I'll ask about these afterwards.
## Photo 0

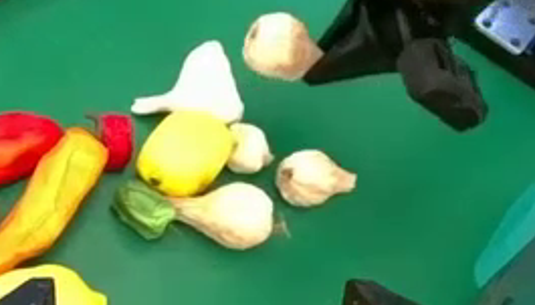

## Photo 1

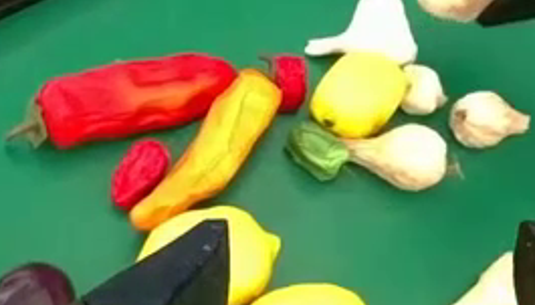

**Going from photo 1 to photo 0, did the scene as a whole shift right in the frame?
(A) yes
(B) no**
B

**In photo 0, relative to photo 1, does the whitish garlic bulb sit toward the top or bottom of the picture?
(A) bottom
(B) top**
A

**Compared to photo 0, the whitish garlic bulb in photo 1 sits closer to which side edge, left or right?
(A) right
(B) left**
A

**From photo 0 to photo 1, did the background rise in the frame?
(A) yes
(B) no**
A

